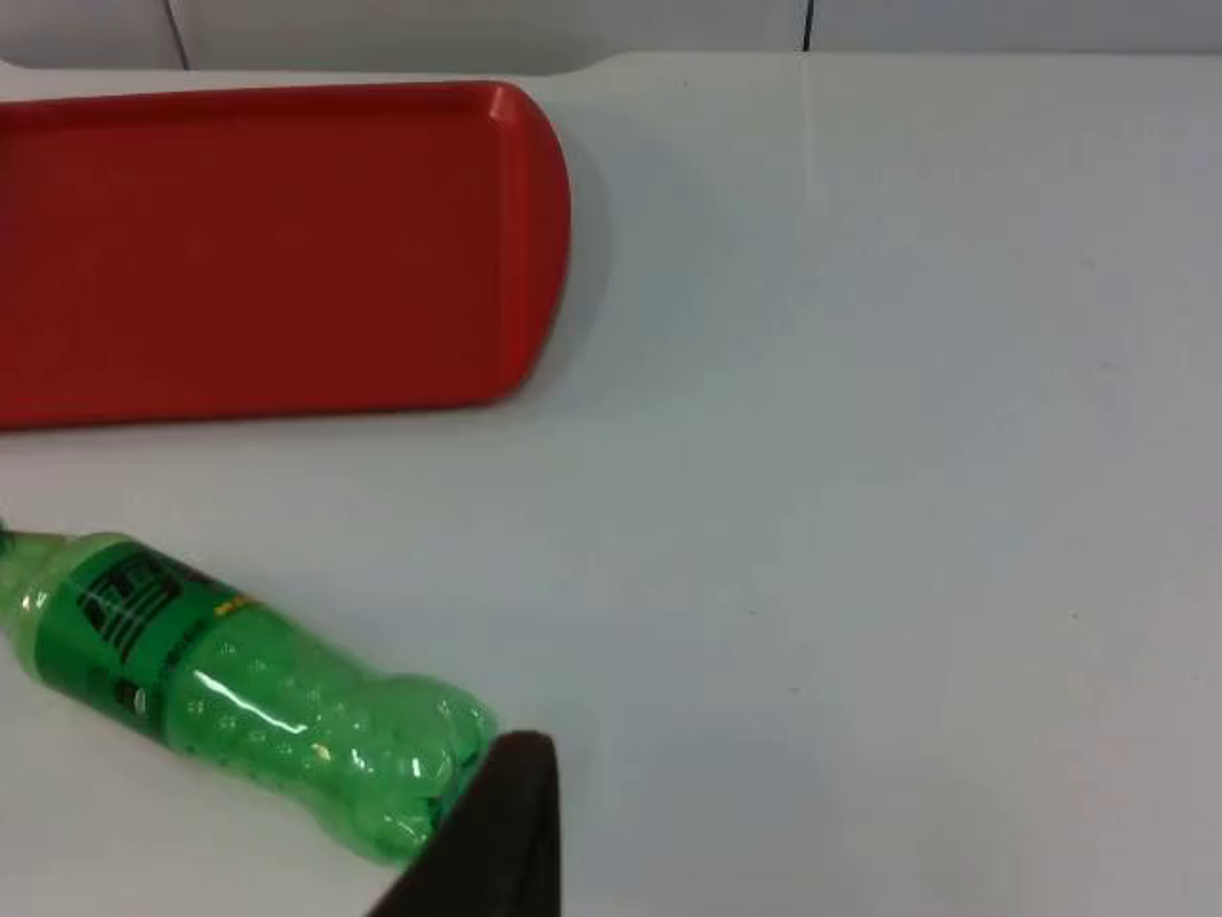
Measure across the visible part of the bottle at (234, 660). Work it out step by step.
Real size ~ 5.5 cm
Edge pixels: (191, 754), (261, 603)
Apparent size = sqrt((261 - 191)**2 + (754 - 603)**2) = 166 px
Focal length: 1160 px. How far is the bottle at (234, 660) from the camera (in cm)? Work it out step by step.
Depth = focal length * real size / apparent size = 1160 * 5.5 / 166 = 38.4 cm
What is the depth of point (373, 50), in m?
0.747
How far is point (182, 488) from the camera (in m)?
0.511
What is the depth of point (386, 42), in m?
0.743
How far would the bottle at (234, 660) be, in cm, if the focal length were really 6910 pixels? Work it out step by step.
Depth = focal length * real size / apparent size = 6910 * 5.5 / 166 = 228.9 cm
